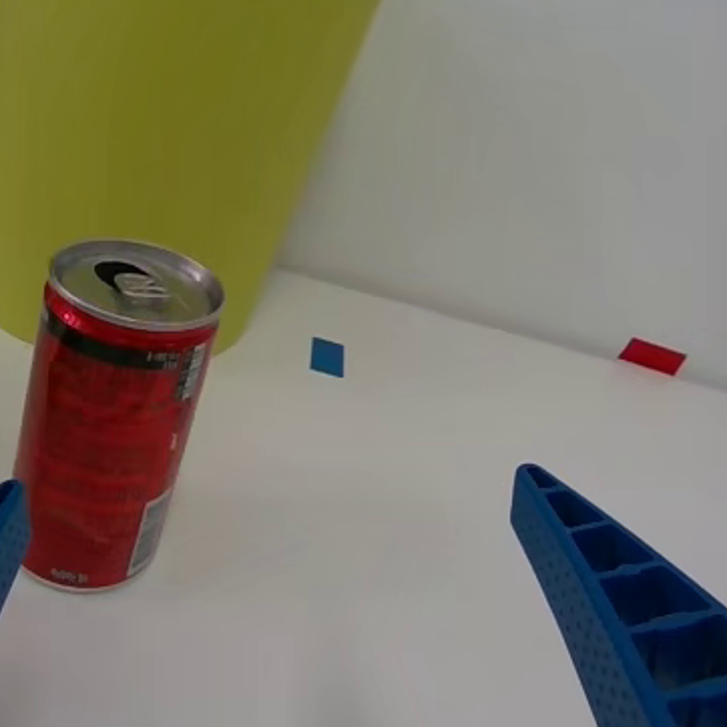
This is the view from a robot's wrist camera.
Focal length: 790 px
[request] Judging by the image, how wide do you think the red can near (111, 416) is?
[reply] Maybe 5.0 centimeters.
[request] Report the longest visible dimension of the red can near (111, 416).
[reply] Looks like 11.2 centimeters.
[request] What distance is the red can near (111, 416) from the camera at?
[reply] 22.3 centimeters or so.
